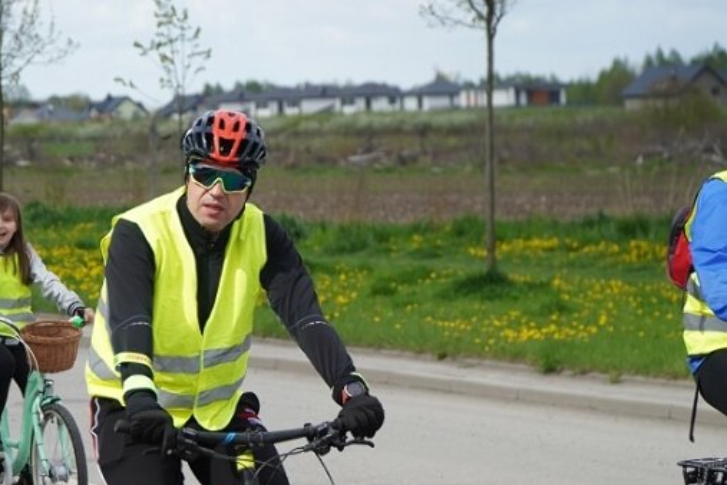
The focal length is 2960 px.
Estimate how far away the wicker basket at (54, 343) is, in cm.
1422.1
